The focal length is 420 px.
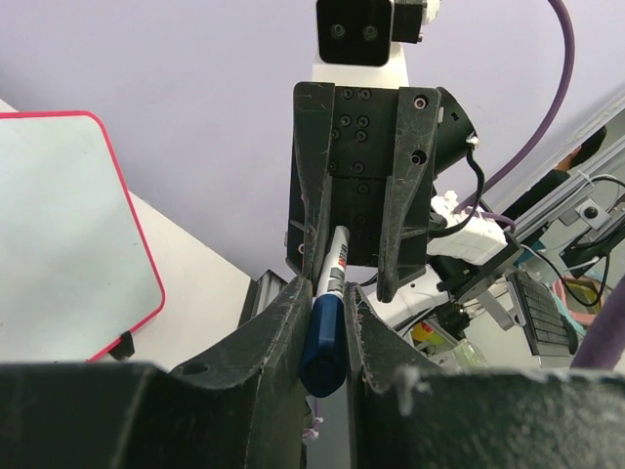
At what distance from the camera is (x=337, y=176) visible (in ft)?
0.779

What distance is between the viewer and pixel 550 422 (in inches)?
1.17

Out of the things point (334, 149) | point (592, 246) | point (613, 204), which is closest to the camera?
point (334, 149)

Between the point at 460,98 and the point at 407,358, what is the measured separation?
0.802 meters

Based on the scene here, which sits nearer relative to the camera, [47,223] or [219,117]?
[47,223]

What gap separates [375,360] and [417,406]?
0.048 m

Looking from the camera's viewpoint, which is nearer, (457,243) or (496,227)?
(457,243)

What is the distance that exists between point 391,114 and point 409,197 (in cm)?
5.5

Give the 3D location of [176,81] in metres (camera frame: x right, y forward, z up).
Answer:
(-0.235, 0.753, 0.266)

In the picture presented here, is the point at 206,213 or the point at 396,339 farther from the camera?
the point at 206,213

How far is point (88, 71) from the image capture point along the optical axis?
29.54 inches

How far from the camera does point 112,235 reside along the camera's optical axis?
0.556 meters

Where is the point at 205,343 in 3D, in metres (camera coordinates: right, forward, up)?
(-0.166, 0.670, -0.171)

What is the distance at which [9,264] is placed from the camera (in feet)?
1.402

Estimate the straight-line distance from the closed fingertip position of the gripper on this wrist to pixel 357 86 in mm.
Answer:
139

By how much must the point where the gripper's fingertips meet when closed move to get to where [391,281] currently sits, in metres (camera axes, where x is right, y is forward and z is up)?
(0.028, 0.027, -0.001)

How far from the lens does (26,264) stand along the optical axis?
444 mm

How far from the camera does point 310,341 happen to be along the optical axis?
11.7 centimetres

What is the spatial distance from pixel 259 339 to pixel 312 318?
4.1 centimetres

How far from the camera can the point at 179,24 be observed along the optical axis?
70.8 cm

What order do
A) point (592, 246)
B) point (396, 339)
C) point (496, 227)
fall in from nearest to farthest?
point (396, 339), point (496, 227), point (592, 246)

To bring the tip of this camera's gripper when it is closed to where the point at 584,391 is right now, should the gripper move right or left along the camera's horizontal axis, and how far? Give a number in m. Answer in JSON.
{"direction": "right", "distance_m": 0.016}

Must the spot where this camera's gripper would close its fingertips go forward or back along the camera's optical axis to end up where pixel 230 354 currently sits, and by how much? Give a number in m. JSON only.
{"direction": "back", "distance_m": 0.067}

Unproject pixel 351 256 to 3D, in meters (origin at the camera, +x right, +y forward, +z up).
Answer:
(0.023, 0.241, -0.013)

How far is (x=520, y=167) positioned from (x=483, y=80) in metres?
0.216

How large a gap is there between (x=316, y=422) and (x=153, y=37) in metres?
0.697

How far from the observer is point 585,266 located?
2.155ft
